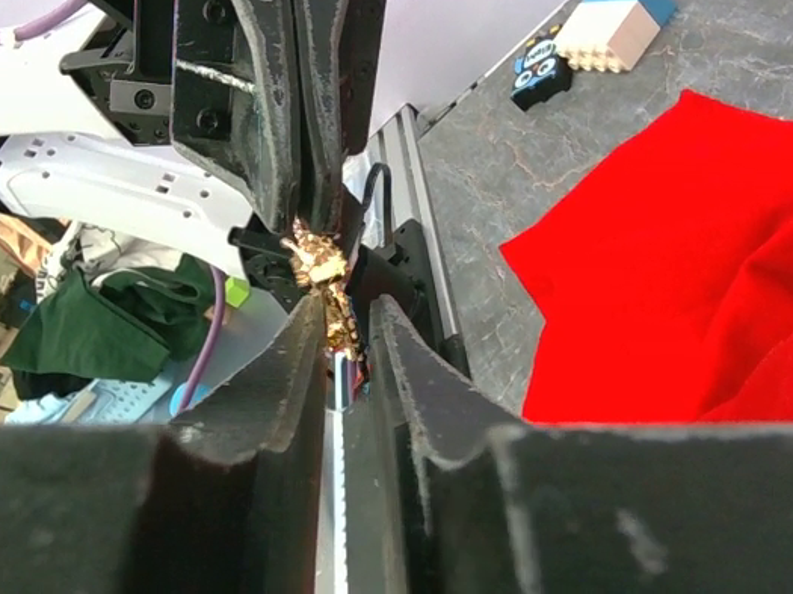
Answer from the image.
For the fingers to line up with the red cloth garment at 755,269, the hand should shift seventeen centimetres right.
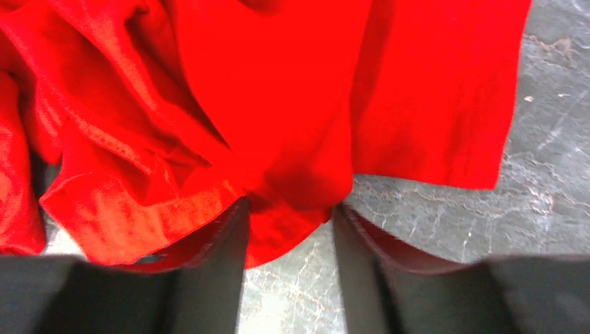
For the fingers to line up with the red cloth garment at 197,102, the hand should shift four centimetres left.
